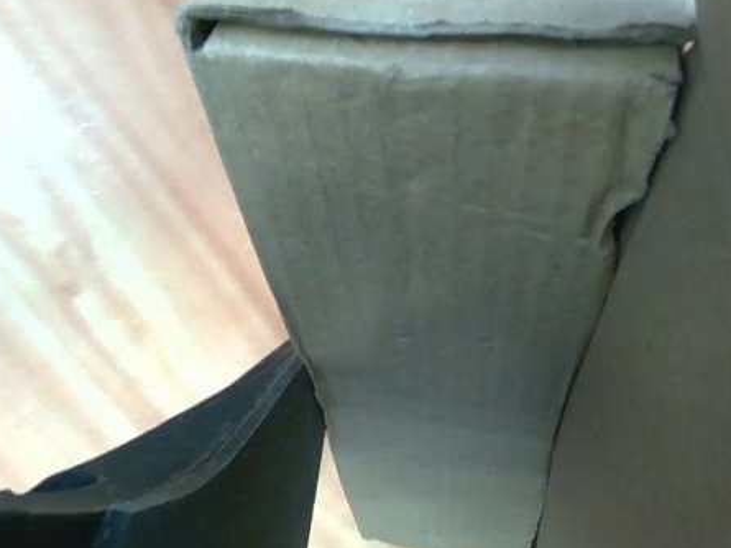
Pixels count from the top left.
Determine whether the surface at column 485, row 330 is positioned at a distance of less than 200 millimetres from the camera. yep
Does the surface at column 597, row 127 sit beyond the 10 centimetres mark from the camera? nope
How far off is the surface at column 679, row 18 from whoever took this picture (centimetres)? 5.8
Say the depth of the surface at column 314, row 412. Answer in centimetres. 13.2
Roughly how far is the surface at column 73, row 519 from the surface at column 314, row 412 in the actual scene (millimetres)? 83
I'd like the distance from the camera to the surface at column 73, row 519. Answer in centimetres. 5.1
